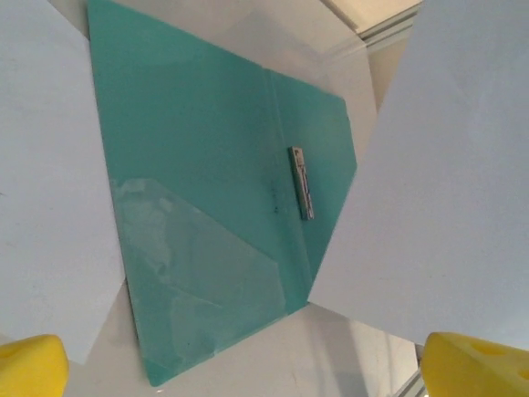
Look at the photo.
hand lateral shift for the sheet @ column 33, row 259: Left 132 mm
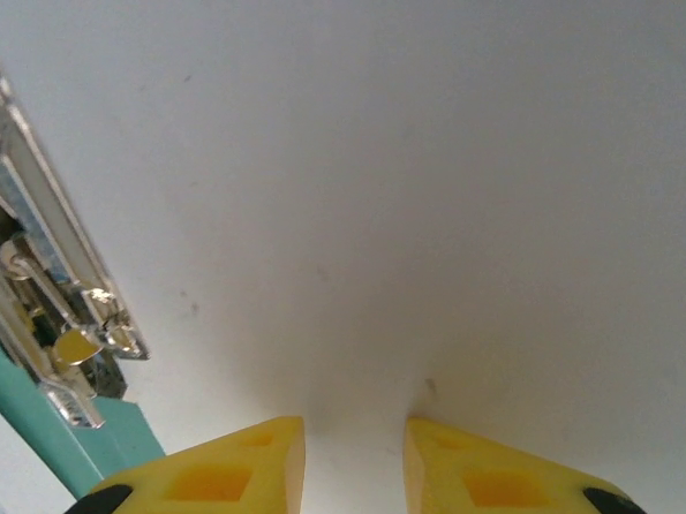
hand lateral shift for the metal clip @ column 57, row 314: Left 65 mm
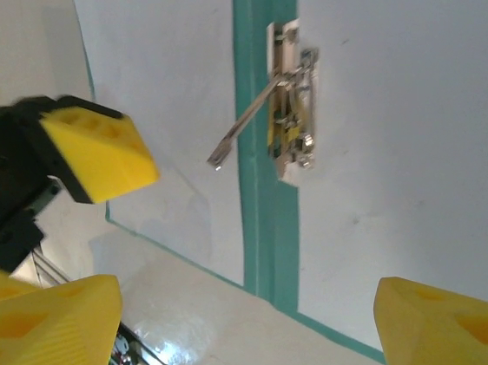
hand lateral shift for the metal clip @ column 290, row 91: Right 25 mm
